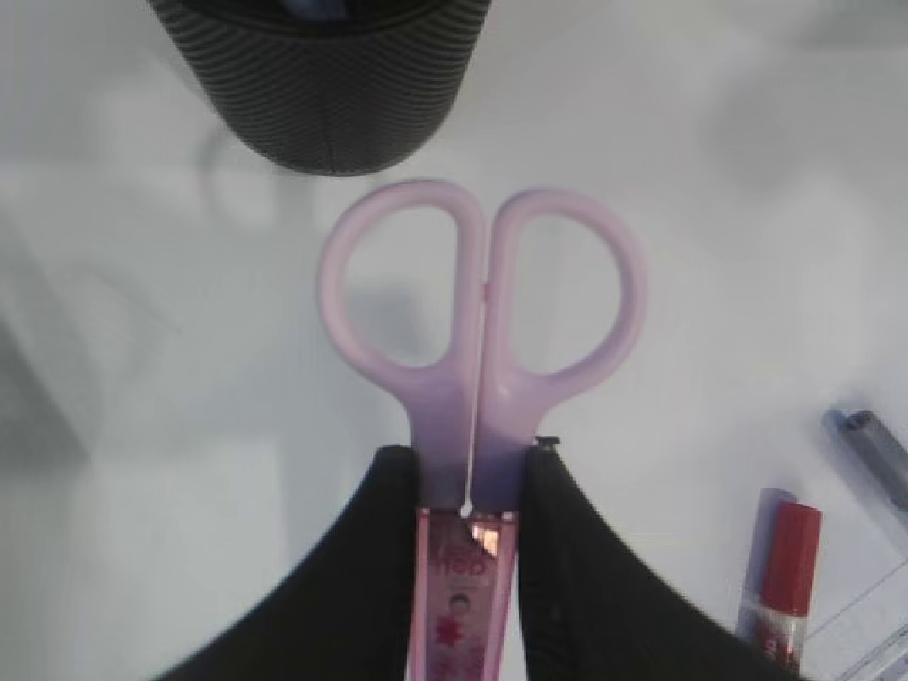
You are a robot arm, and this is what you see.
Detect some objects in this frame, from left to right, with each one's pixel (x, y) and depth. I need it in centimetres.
- black mesh cup: [361, 94], 14.0 cm
- red marker: [789, 576], 21.6 cm
- gray pen cap: [887, 460], 22.5 cm

